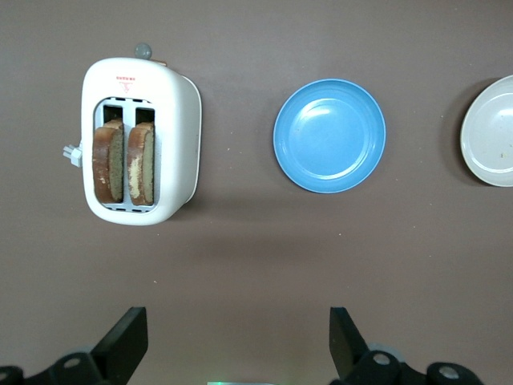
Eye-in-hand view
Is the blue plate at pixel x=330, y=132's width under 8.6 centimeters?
No
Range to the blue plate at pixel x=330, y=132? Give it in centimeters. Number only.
56
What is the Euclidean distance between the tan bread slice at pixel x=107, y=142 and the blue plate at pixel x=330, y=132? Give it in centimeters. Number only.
36
